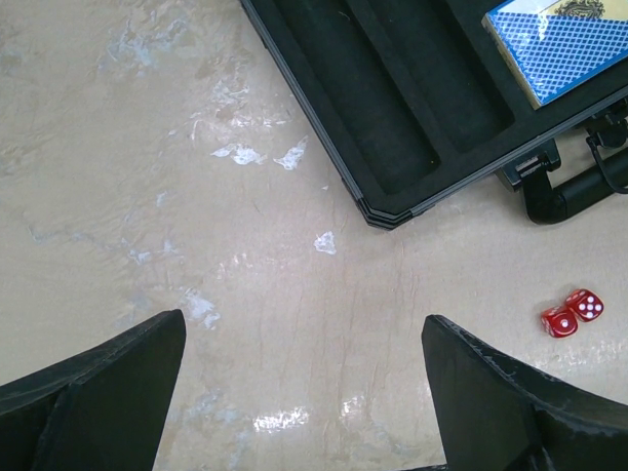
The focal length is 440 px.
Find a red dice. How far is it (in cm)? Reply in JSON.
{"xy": [586, 305], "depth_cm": 30.4}
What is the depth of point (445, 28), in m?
0.29
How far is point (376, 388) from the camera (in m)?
0.34
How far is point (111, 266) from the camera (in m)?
0.35
